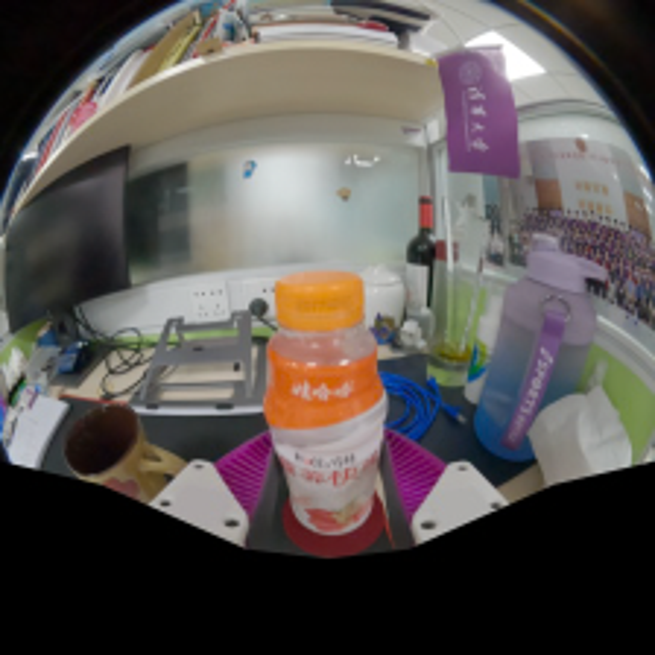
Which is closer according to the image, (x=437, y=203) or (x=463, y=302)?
(x=463, y=302)

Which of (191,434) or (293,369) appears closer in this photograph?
(293,369)

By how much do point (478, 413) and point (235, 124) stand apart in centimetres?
62.1

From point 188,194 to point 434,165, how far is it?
1.689 feet

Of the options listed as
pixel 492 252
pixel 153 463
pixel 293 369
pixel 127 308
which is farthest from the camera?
pixel 127 308

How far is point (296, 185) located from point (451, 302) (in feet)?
1.172

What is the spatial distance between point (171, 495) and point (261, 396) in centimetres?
26.0

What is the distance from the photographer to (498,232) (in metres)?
0.291

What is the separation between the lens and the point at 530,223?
8.73 inches

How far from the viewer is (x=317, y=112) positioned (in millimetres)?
368

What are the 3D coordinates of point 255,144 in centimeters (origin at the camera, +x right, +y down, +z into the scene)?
(-14.5, -35.8, 39.4)

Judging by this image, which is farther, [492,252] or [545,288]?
[492,252]

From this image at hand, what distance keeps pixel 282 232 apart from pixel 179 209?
23.0 centimetres

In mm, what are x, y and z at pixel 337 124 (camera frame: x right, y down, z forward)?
(17, -402, 389)

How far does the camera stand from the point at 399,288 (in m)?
0.414

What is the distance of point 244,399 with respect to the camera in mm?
317

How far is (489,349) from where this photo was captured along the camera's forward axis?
0.855ft

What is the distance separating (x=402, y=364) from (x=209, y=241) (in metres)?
0.436

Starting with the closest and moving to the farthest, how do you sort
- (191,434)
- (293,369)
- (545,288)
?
(293,369) < (545,288) < (191,434)

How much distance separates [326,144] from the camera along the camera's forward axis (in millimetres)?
417

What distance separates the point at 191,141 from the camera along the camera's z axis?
1.157 ft

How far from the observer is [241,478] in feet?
0.295

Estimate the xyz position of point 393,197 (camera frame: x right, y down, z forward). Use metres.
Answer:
(0.135, -0.271, 0.478)
